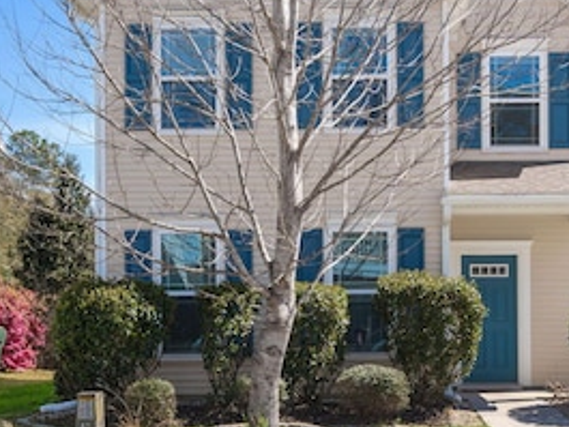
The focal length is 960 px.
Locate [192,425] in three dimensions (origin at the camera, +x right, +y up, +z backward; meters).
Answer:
(-1.11, -2.57, -11.75)

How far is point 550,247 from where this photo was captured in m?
15.2

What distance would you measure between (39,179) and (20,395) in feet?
19.6

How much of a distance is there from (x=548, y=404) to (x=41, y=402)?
732cm

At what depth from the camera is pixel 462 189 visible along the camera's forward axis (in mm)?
14081

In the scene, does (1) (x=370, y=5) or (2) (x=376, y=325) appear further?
(2) (x=376, y=325)

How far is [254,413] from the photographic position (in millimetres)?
10183

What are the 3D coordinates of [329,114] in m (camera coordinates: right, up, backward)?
(0.50, 1.09, -10.57)

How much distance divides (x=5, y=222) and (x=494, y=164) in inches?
805

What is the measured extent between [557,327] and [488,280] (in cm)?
130

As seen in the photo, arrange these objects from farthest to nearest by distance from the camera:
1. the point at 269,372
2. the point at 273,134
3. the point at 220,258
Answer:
the point at 273,134 > the point at 220,258 > the point at 269,372

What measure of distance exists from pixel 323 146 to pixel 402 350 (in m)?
3.39

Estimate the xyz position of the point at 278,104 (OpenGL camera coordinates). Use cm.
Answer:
(-6, 112, -976)

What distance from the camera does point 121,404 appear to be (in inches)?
471

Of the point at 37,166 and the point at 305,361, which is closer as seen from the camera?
the point at 37,166

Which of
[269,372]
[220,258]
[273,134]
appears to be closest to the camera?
[269,372]

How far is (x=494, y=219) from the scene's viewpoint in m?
15.2

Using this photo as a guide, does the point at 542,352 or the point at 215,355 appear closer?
the point at 215,355

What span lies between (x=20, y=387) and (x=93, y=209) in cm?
635

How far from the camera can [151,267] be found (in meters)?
13.4

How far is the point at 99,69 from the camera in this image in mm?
10148

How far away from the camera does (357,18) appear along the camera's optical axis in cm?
1020

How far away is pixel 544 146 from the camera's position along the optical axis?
15.5 m
